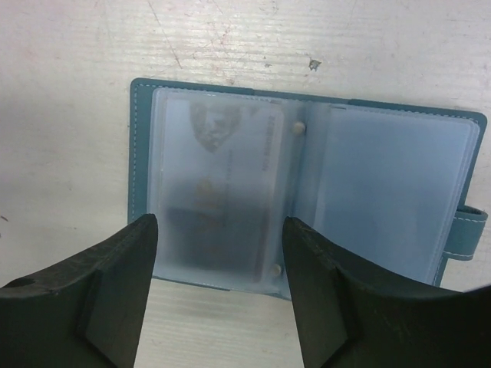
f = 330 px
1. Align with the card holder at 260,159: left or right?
right
